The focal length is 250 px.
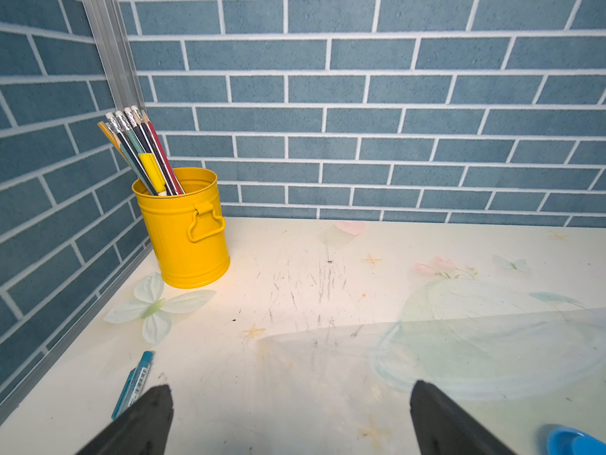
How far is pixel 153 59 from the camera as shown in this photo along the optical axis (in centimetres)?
40.8

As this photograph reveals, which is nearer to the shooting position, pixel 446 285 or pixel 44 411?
pixel 44 411

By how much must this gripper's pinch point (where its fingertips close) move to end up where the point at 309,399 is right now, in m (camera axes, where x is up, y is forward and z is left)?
(-0.090, 0.129, -0.009)

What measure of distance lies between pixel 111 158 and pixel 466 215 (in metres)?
0.639

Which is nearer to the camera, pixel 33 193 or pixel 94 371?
pixel 94 371

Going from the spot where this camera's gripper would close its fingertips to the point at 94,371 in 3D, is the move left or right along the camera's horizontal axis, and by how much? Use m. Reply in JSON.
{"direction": "left", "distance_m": 0.201}

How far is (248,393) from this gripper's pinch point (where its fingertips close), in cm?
16.3

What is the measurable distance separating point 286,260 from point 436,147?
1.059 ft

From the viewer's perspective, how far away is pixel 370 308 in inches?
12.25

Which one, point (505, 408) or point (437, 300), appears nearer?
point (505, 408)

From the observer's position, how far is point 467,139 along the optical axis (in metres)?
0.451

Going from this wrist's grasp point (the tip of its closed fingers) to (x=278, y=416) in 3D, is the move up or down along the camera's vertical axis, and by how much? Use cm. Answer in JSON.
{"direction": "down", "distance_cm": 9.6}

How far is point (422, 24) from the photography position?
1.242ft

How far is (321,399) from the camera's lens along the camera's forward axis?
223 millimetres

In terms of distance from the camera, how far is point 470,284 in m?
0.353

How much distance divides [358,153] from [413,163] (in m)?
0.102

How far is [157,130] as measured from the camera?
1.501 ft

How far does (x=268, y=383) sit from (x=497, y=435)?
19.1 cm

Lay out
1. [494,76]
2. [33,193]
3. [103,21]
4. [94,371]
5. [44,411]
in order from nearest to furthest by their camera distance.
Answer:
[44,411] → [94,371] → [33,193] → [103,21] → [494,76]

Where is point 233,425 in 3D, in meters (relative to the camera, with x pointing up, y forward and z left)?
(-0.152, 0.203, 0.058)

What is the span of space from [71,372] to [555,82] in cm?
72.0

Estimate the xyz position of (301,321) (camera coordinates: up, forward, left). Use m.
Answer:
(-0.102, 0.293, 0.003)

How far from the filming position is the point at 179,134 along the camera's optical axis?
46.2 centimetres

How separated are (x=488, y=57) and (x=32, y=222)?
0.638 meters

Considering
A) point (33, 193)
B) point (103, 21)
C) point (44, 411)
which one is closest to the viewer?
point (44, 411)

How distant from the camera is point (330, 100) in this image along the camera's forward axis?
42.9cm

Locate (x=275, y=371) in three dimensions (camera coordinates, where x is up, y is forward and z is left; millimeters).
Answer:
(-130, 242, 27)
